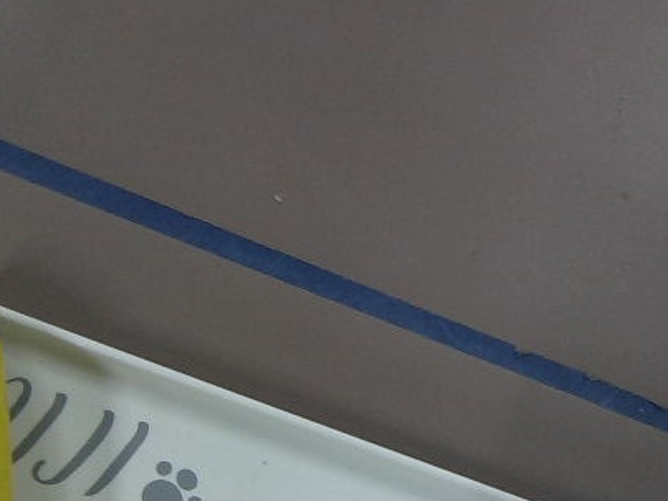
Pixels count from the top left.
foreground pick, point (653, 73) vs point (109, 331) - Point (109, 331).
depth to point (488, 197) - 0.303m.
camera range to point (57, 490) - 0.253m.
measured distance point (57, 490) to point (496, 310) - 0.168m.
estimated 3D distance, point (286, 452) to point (109, 331) - 0.074m.
3D distance between point (12, 243) and point (488, 197) - 0.174m.
